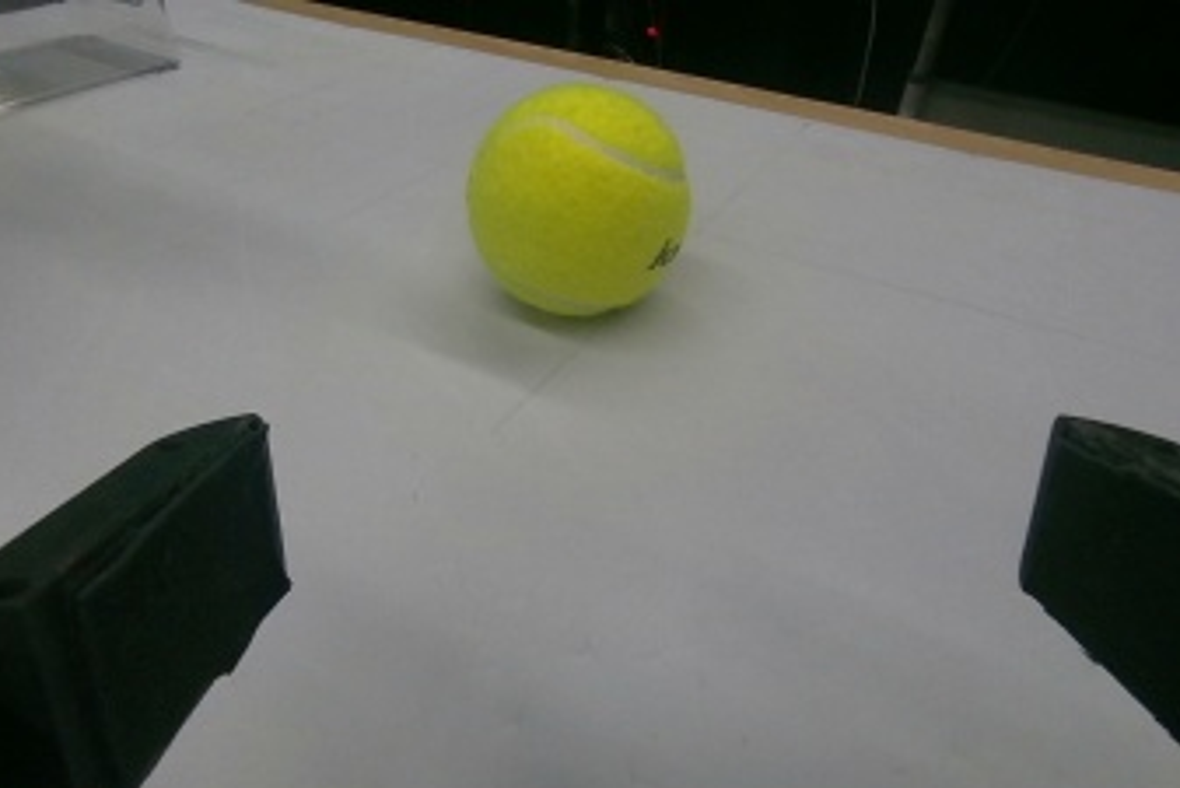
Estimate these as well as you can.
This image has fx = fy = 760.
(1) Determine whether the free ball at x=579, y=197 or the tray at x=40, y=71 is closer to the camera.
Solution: The free ball.
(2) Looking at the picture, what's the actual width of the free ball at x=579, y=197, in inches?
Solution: 2.5 inches.
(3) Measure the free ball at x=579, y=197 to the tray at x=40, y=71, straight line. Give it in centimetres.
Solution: 34.1 centimetres.
